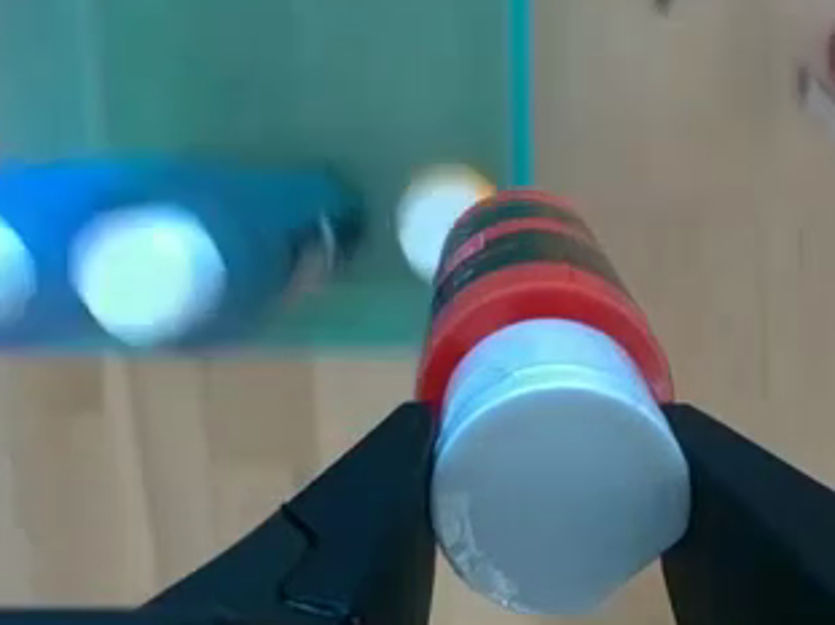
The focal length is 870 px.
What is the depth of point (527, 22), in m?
0.338
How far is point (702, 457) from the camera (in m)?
0.088
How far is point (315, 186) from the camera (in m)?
0.317
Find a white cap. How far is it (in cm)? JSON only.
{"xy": [146, 256], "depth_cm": 19.5}
